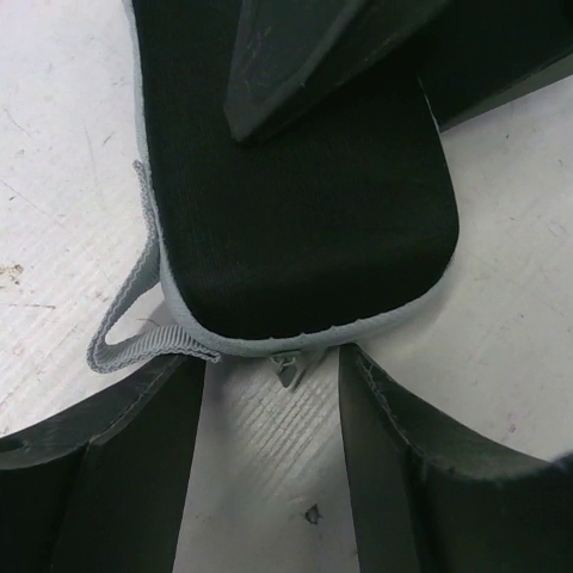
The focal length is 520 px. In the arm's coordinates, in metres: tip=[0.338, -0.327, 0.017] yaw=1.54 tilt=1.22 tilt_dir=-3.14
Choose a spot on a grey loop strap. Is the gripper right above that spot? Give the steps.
Grey loop strap: at (129, 346)
Spot straight below the gripper: (268, 351)
Gap right in the picture ~ -0.041 m
Gap up in the picture ~ 0.002 m
Picture right, in the arm's axes = (cos(yaw), sin(yaw)) = (cos(1.54), sin(1.54)) = (0.031, 1.000)
Picture up, in the arm's axes = (-sin(yaw), cos(yaw)) = (-1.000, 0.031)
Move = gap right * picture right + gap up * picture up = -0.041 * (0.031, 1.000) + 0.002 * (-1.000, 0.031) = (-0.003, -0.041) m
Target = tip + move = (0.338, -0.327) + (-0.003, -0.041) = (0.335, -0.368) m
Length of the move = sqrt((-0.003)**2 + (-0.041)**2) = 0.041 m
Lined up (within 0.02 m)? 0.041 >= 0.02, so no
